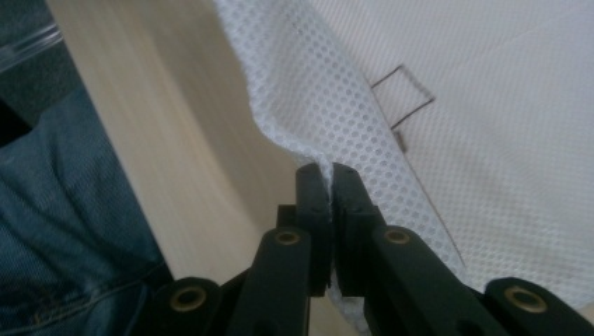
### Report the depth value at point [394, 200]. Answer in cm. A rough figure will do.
12 cm

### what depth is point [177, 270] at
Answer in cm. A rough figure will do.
18 cm

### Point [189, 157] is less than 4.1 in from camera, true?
No

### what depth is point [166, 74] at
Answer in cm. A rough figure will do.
21 cm

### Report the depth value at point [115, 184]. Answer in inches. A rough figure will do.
10 in

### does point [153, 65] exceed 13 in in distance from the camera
No

